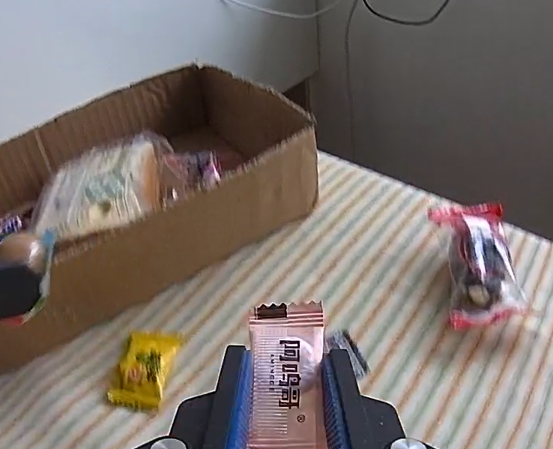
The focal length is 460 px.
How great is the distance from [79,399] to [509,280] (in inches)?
9.28

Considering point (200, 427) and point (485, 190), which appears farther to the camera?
point (485, 190)

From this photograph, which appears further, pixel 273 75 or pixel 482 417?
pixel 273 75

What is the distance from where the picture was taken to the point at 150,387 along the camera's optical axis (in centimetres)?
21.3

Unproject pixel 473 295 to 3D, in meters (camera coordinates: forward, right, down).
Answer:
(0.223, 0.102, 0.036)

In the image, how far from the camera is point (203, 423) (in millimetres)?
88

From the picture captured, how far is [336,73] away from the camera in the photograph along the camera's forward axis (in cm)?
76.2

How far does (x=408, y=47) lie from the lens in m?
0.650

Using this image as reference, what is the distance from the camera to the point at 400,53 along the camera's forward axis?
662 millimetres

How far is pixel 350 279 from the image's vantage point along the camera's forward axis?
0.870 feet

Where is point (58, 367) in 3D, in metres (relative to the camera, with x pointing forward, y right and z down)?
(0.229, -0.123, 0.079)

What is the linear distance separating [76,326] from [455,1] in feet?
2.010

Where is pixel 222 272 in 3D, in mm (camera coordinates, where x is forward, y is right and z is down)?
(277, -32, 29)

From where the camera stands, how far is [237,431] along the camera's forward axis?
85mm

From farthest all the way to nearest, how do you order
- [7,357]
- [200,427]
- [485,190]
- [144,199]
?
[485,190]
[144,199]
[7,357]
[200,427]

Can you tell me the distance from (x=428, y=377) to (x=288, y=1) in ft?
2.048

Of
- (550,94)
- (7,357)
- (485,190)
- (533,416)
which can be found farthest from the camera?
(485,190)

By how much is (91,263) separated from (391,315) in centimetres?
16.1

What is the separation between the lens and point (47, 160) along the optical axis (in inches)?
13.38

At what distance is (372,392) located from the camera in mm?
209

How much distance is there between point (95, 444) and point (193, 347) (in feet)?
0.245

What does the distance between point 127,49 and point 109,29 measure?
0.037 m
